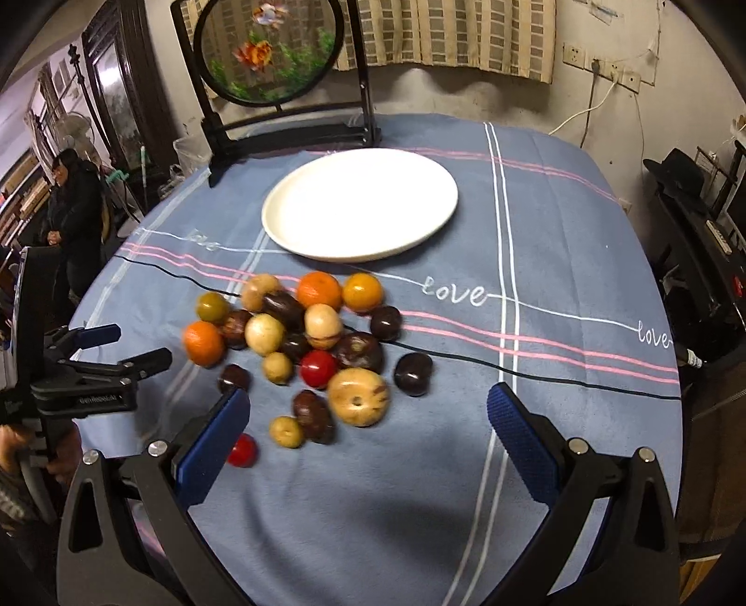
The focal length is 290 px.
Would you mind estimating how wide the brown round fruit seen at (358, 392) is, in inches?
1.8 in

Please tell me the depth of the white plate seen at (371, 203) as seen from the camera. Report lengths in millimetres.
375 mm

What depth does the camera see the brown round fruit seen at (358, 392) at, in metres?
0.202 m

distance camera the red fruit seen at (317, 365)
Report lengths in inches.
9.0 in

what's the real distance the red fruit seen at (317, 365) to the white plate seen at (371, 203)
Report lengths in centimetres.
24.4 cm

